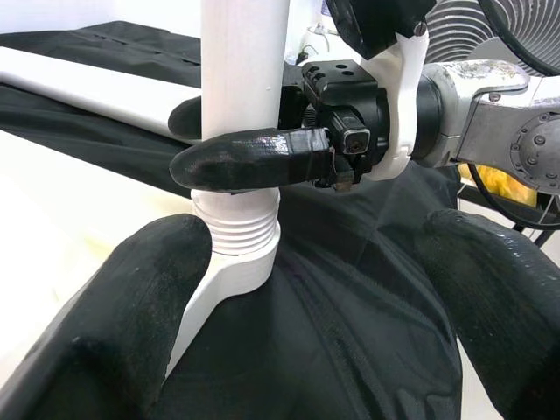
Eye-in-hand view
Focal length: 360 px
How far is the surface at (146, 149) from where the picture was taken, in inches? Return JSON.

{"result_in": 11.0}

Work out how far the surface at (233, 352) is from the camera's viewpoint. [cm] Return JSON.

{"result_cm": 16.7}

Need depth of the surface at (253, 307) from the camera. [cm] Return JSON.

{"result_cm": 18.9}

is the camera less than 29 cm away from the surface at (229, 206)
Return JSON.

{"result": true}

